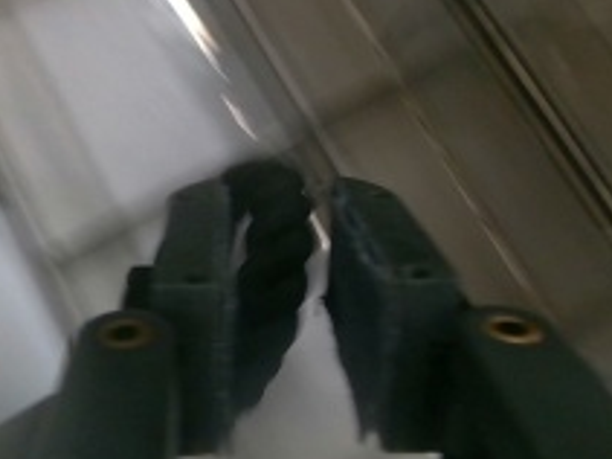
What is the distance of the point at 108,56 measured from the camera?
0.158 meters

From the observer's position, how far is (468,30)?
0.177m

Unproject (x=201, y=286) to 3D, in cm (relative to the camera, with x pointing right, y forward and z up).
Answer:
(-1.3, 7.4, -0.7)

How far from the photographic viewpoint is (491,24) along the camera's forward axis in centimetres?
17.9

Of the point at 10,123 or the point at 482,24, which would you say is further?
the point at 482,24

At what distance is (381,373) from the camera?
0.264ft

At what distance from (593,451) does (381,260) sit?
0.107 ft

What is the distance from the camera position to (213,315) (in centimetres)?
7.4

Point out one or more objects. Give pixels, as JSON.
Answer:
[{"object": "black beaded band", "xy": [268, 268]}]

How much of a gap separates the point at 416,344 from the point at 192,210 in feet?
0.123

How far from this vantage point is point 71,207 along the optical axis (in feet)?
0.488

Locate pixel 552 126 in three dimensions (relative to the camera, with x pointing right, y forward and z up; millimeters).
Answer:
(64, 175, 28)

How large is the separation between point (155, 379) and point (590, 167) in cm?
14.6

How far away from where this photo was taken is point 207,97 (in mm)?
161

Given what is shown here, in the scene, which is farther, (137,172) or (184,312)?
(137,172)

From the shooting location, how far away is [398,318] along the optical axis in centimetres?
7.8

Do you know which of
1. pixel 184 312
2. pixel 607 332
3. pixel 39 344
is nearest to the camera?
pixel 184 312

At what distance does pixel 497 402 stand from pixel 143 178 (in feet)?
0.364
